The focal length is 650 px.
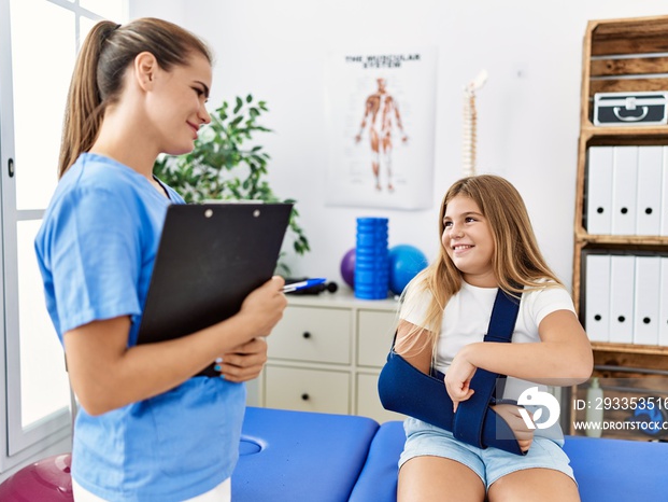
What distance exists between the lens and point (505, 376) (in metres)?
1.42

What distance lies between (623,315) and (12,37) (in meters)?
2.32

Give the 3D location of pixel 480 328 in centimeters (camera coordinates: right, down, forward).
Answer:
(34, 18, 149)

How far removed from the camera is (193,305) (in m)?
0.83

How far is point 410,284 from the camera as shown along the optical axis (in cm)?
164

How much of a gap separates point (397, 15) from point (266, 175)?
94cm

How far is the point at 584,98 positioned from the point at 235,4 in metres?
1.68

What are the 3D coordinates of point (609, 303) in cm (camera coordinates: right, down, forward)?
(104, 20, 246)

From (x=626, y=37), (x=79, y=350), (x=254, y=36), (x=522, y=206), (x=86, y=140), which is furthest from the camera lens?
(x=254, y=36)

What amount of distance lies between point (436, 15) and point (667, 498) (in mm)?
2208

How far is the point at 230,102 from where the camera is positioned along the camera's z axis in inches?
124

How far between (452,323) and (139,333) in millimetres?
888

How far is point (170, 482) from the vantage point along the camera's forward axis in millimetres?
842

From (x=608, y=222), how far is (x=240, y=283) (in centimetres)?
195

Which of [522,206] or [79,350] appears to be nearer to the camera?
[79,350]

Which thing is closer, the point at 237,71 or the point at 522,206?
the point at 522,206

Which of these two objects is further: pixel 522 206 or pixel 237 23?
pixel 237 23

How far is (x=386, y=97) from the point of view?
2.97 metres

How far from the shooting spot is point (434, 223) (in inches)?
117

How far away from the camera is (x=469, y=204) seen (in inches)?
60.0

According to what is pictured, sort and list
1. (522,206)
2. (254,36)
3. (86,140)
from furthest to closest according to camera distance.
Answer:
(254,36), (522,206), (86,140)

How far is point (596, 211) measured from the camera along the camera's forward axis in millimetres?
2448

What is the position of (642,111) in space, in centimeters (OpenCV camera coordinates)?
(116, -52, 244)
